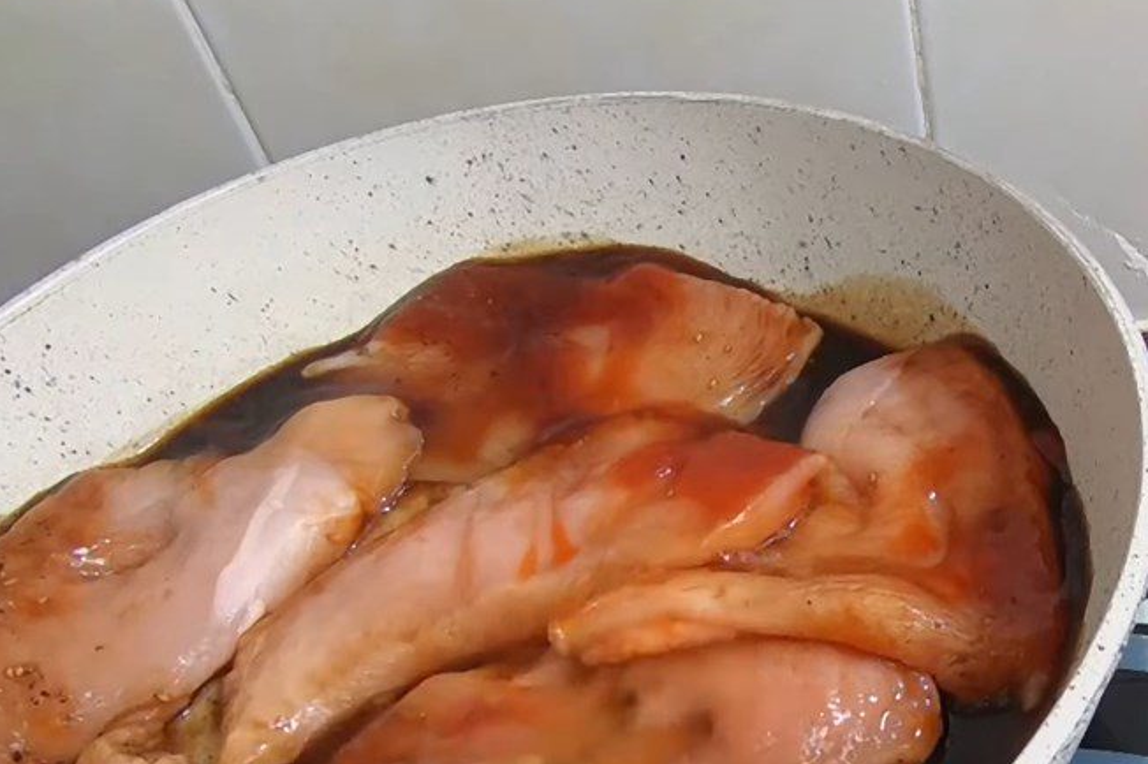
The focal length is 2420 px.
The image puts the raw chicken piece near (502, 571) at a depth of 44.7 cm.
